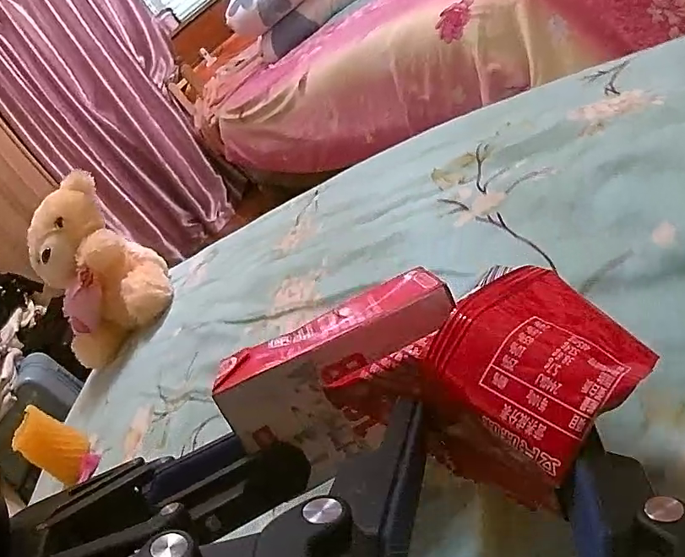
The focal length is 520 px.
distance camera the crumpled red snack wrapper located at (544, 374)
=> 9.1 centimeters
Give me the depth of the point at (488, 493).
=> 13.9 centimeters
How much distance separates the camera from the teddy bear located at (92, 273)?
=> 50.0 centimeters
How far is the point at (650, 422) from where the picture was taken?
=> 11.6 centimeters
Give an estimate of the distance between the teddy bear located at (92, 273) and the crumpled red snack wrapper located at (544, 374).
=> 50.7 centimeters
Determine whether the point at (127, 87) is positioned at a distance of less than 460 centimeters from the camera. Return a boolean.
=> true
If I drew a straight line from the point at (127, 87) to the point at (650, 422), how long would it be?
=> 252.0 centimeters
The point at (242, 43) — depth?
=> 220.6 centimeters
